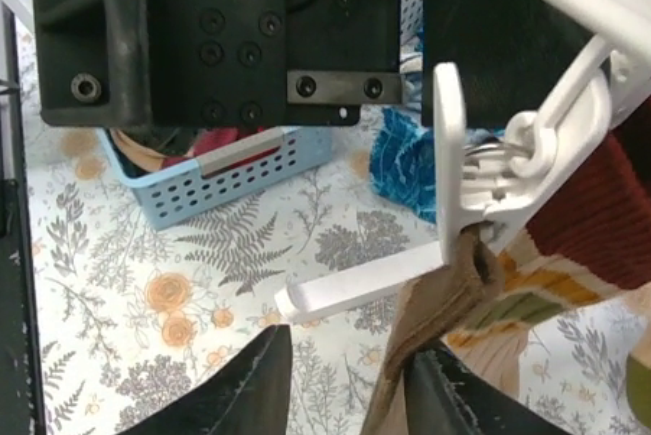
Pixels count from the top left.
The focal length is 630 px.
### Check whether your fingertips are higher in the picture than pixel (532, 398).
Yes

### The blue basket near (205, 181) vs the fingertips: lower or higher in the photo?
Higher

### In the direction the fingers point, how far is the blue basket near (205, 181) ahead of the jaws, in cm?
33.8 centimetres

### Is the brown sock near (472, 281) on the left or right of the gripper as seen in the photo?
Right

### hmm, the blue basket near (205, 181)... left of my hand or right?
Left

